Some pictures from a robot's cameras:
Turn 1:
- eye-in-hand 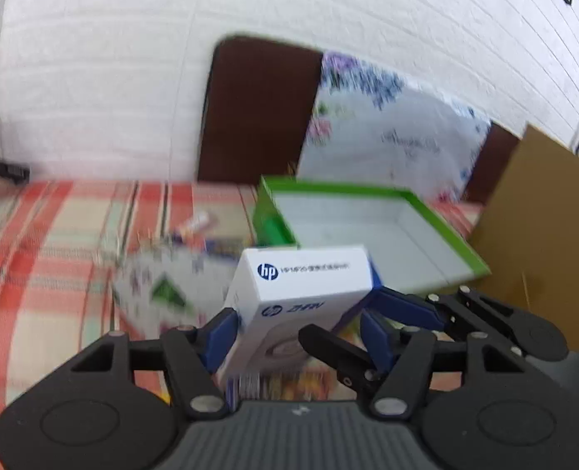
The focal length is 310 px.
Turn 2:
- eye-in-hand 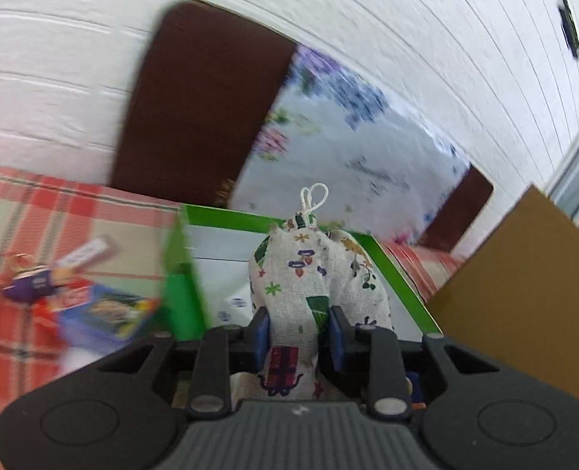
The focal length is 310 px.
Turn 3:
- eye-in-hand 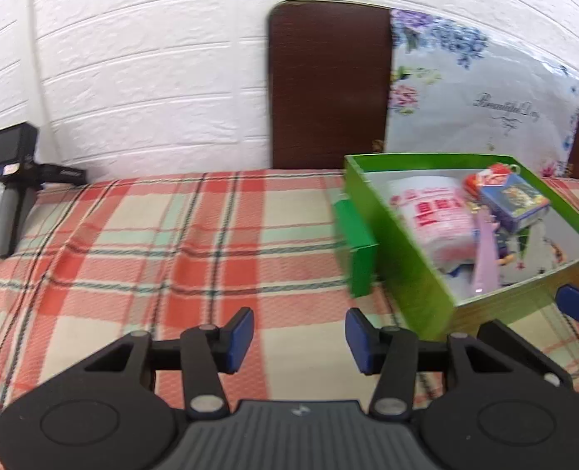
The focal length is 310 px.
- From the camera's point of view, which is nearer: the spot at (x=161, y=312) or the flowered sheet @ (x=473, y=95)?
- The spot at (x=161, y=312).
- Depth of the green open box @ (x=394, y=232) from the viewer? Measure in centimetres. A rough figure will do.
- Around 24 centimeters.
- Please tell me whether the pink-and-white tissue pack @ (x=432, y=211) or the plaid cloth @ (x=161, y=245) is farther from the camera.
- The plaid cloth.
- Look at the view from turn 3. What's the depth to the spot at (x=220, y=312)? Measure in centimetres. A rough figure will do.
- Around 25 centimeters.
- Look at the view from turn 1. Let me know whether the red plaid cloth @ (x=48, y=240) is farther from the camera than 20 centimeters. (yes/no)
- Yes.
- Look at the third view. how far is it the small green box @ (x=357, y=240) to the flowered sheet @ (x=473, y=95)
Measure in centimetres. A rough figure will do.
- Around 37 centimeters.
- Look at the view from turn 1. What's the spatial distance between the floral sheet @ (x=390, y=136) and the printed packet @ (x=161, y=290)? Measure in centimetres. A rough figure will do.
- Around 50 centimeters.
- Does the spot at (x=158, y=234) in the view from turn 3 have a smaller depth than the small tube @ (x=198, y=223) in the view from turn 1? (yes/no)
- Yes.
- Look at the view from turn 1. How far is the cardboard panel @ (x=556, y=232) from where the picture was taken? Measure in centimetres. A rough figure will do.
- Around 30 centimeters.
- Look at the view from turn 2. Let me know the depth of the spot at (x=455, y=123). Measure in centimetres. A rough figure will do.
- Around 53 centimeters.
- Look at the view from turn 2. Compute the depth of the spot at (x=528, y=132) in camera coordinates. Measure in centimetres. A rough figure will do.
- Around 65 centimeters.
